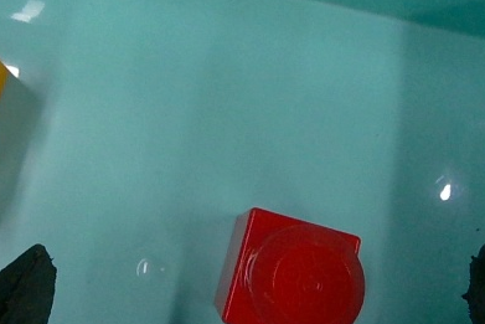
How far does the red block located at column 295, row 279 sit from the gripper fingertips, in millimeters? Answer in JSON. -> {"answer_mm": 17}
